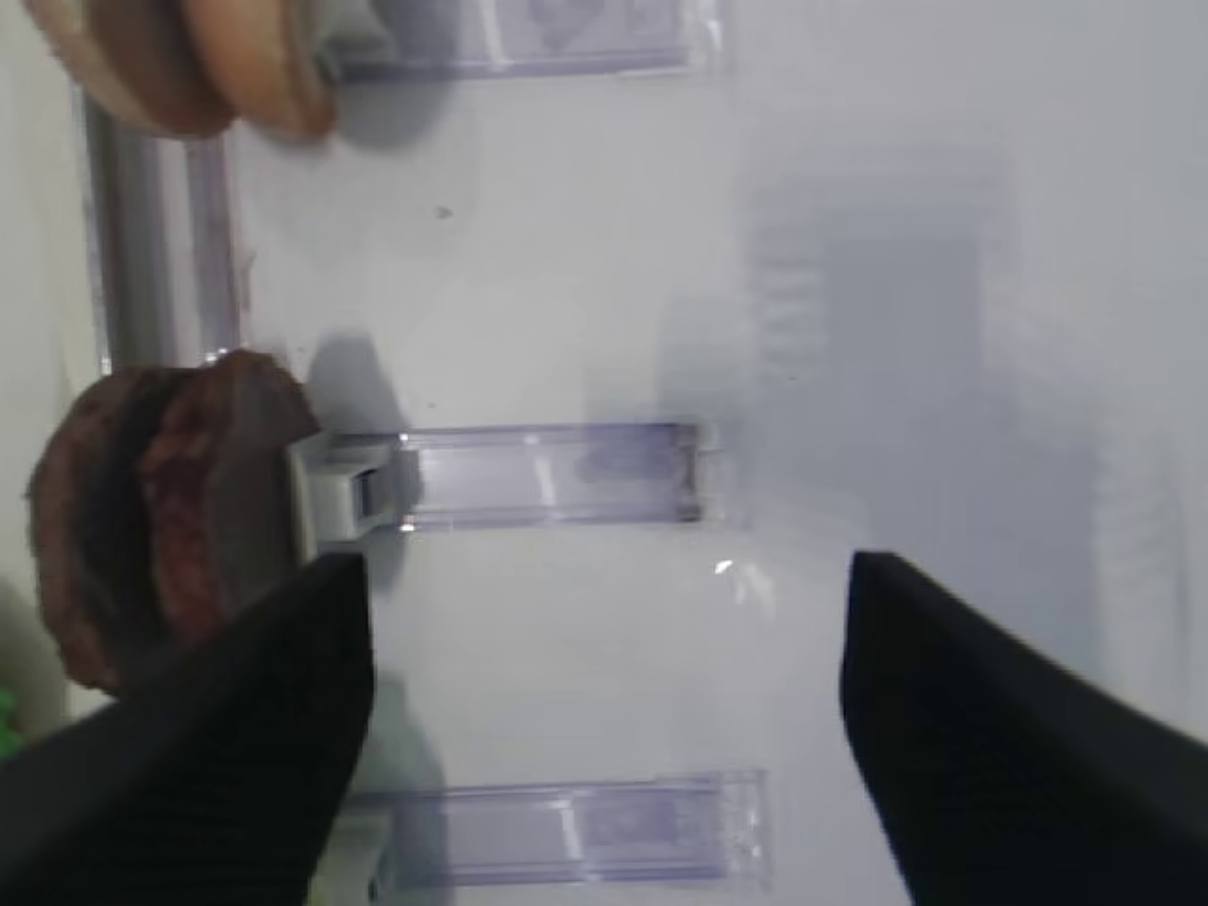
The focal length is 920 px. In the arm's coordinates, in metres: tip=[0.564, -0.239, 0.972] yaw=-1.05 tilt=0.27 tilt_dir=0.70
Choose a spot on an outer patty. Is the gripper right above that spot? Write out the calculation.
Outer patty: pixel (89, 533)
Where the gripper would land: (630, 434)
Error right in the picture ~ -0.129 m
Error up in the picture ~ -0.015 m
Picture right, in the arm's axes = (cos(yaw), sin(yaw)) = (cos(-1.05), sin(-1.05)) = (0.498, -0.867)
Picture up, in the arm's axes = (-sin(yaw), cos(yaw)) = (0.867, 0.498)
Move = error right * picture right + error up * picture up = -0.129 * (0.498, -0.867) + (-0.015) * (0.867, 0.498) = (-0.077, 0.104) m
New position = tip + move = (0.564, -0.239) + (-0.077, 0.104) = (0.487, -0.135) m
Length of the move = sqrt((-0.077)**2 + 0.104**2) = 0.129 m
Lined up (within 0.02 m)? 0.129 >= 0.02, so no
